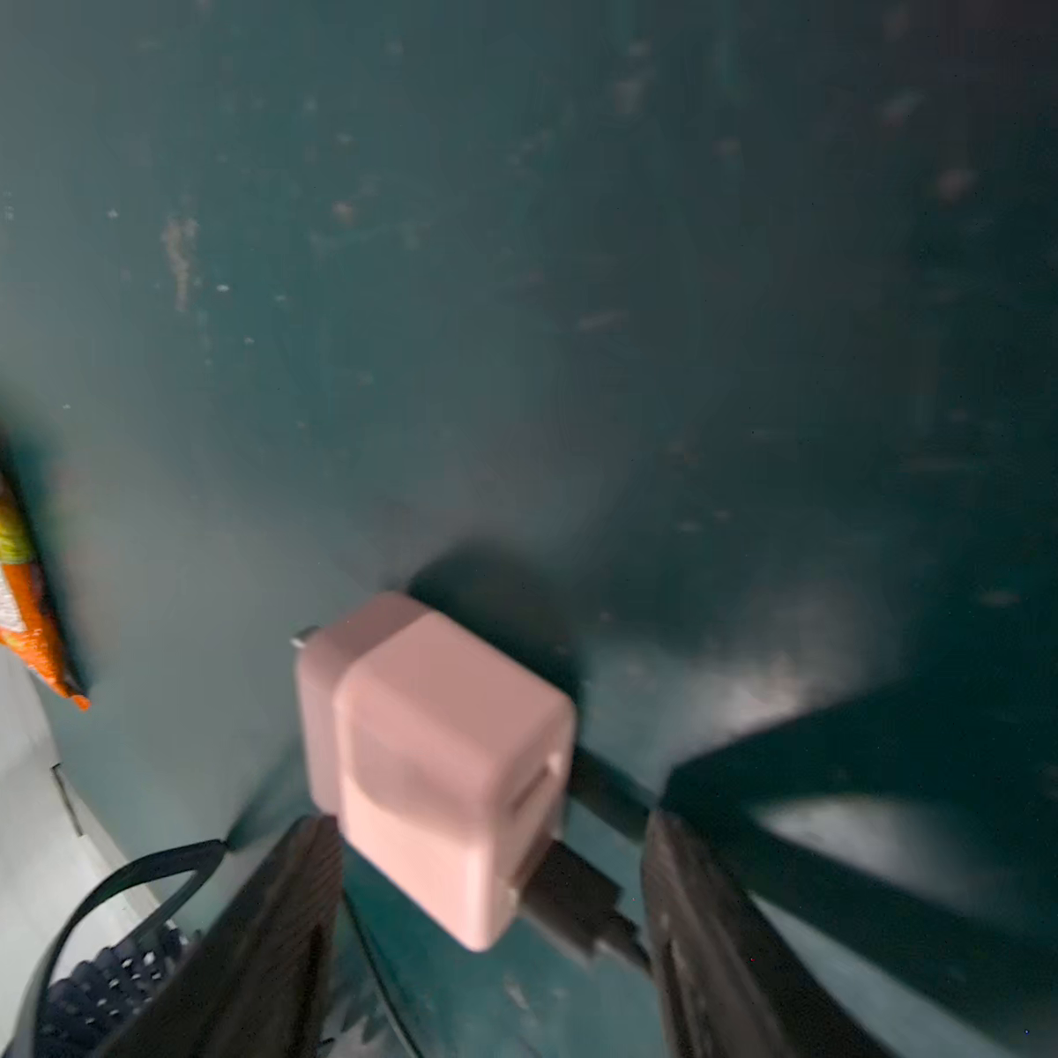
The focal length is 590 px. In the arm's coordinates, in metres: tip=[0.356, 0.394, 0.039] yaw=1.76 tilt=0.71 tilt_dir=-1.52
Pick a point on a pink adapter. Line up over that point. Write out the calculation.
Pink adapter: pixel (437, 733)
Going straight down, the gripper lands at: (473, 857)
Offset right in the picture ~ -0.006 m
Offset up in the picture ~ 0.021 m
Picture right, in the arm's axes = (cos(yaw), sin(yaw)) = (cos(1.76), sin(1.76)) = (-0.188, 0.982)
Picture up, in the arm's axes = (-sin(yaw), cos(yaw)) = (-0.982, -0.188)
Move = offset right * picture right + offset up * picture up = -0.006 * (-0.188, 0.982) + 0.021 * (-0.982, -0.188) = (-0.019, -0.010) m
Goal = tip + move = (0.356, 0.394) + (-0.019, -0.010) = (0.337, 0.384) m
Length of the move = sqrt((-0.019)**2 + (-0.010)**2) = 0.021 m
Lined up already (within 0.02 m)? 0.021 >= 0.02, so no
